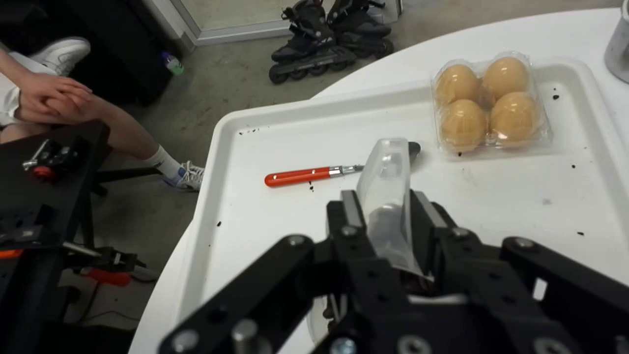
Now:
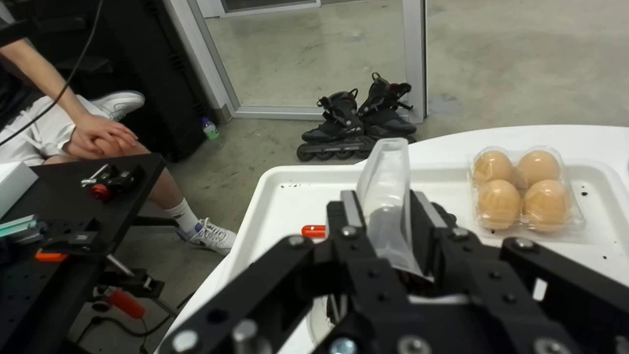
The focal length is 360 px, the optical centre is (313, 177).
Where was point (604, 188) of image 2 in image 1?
[576, 88]
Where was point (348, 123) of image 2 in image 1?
[317, 34]
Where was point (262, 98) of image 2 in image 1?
[223, 18]
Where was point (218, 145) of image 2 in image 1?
[187, 80]
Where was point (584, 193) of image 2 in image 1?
[555, 97]
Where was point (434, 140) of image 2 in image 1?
[400, 54]
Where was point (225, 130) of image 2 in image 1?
[191, 62]
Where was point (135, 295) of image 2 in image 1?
[110, 271]
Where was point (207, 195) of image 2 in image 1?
[185, 137]
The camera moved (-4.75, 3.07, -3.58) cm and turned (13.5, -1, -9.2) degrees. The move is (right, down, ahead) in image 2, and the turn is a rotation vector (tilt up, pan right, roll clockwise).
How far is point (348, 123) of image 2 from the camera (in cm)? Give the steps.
In image 1: (317, 34)
Lens distortion: small
Corrected for the turn = (317, 34) rotated by (-13.5, 1, 9.2) degrees = (338, 128)
Shift in x = 338 - 348 = -10 px
Pixels from centre = 338 - 313 = 25 px
Depth = (focal length * move right - pixels from centre * move ahead) / shift = (360 * (-4.75) - 25 * (-3.58)) / (-10) = (-1710 - (-89.5)) / (-10) = -1620.5 / (-10) = 162.1 cm
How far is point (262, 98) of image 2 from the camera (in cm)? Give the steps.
In image 1: (223, 18)
Lens distortion: small
Corrected for the turn = (223, 18) rotated by (-13.5, 1, 9.2) degrees = (254, 101)
Shift in x = 254 - 262 = -8 px, too small to triangulate
Estimated depth ~ 231.4 cm
